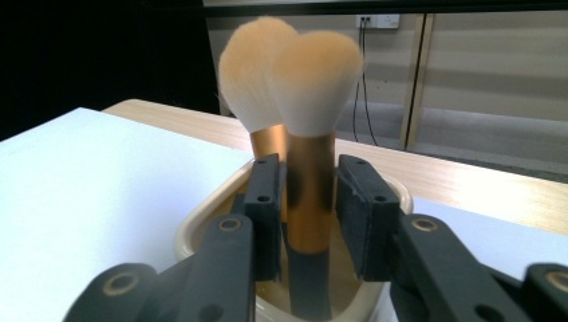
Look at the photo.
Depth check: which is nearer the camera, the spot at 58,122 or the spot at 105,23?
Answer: the spot at 58,122
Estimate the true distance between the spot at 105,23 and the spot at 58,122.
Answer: 99.7 centimeters
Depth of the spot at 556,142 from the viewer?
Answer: 118.0 centimeters
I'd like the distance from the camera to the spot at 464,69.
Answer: 115.9 centimeters
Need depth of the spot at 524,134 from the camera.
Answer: 121.2 centimeters
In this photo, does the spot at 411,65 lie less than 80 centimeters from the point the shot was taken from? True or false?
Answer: false
